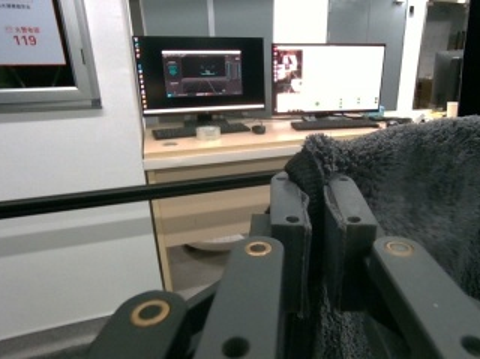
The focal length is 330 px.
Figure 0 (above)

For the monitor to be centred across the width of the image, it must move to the left.
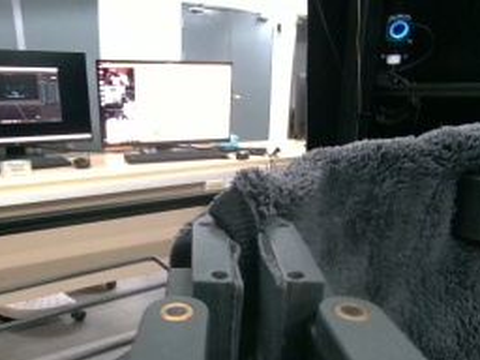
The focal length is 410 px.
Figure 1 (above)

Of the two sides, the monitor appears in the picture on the left.
